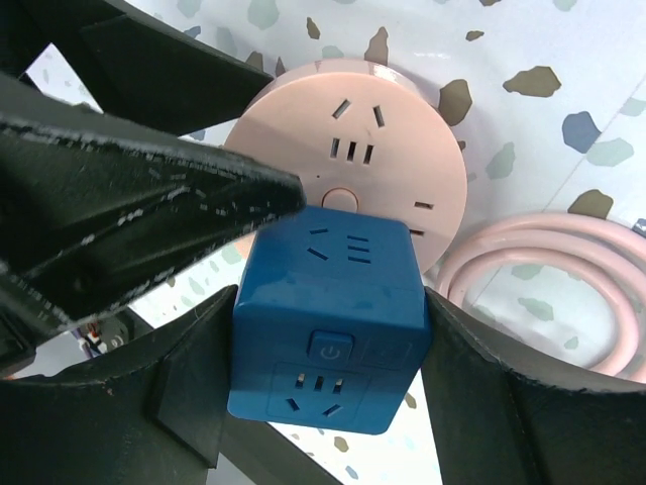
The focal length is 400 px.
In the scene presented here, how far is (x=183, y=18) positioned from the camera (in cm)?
22.3

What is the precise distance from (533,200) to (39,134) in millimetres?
172

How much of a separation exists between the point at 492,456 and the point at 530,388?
0.88 inches

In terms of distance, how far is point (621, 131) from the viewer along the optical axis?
14.3 centimetres

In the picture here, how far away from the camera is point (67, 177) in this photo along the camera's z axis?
0.098m

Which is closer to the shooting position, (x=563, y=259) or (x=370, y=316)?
(x=370, y=316)

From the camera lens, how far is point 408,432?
0.276 meters

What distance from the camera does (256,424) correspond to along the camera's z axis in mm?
380

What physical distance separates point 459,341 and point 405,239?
0.055m

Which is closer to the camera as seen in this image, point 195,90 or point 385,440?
point 195,90

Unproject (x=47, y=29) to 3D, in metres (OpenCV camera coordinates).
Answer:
(-0.108, -0.084, 0.150)

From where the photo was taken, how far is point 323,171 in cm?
15.1

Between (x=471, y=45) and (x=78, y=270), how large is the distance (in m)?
0.162

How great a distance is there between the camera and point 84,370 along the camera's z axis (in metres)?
0.074

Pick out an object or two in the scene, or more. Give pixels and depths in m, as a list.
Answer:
- pink round socket (348, 152): 0.147 m

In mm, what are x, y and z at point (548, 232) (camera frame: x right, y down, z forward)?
(94, -7, 171)

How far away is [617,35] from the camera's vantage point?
5.23 inches

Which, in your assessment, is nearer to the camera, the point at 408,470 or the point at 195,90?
the point at 195,90
